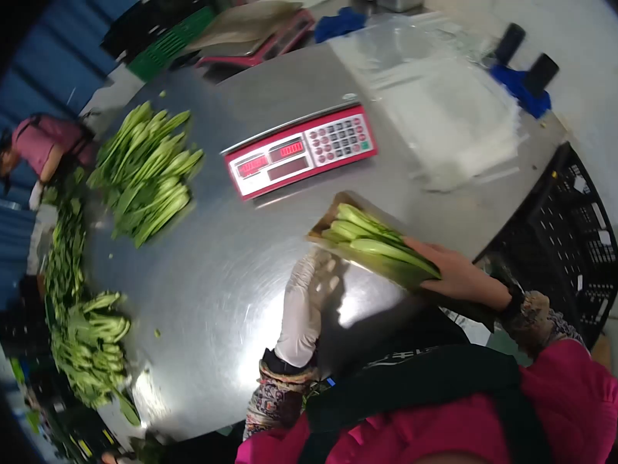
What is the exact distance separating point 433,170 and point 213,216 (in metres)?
0.527

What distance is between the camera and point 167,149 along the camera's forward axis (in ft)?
1.742

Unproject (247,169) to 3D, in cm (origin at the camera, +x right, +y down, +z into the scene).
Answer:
(-12.6, -12.8, 46.3)

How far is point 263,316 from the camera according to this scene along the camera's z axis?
1.563ft

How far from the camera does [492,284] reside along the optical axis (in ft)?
0.841

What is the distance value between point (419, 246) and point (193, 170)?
59.2 centimetres

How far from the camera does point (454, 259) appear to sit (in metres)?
0.296

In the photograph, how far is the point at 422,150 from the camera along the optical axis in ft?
1.452

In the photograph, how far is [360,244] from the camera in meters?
0.368

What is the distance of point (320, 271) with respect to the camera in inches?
15.04

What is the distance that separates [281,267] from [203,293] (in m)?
0.211

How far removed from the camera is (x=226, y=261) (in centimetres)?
52.7

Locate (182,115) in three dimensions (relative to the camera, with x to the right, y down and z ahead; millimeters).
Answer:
(-393, -351, 584)

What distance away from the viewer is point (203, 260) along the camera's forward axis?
1.772ft

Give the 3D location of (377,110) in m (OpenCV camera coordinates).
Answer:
(0.154, -0.281, 0.479)

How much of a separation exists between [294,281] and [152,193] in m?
0.476
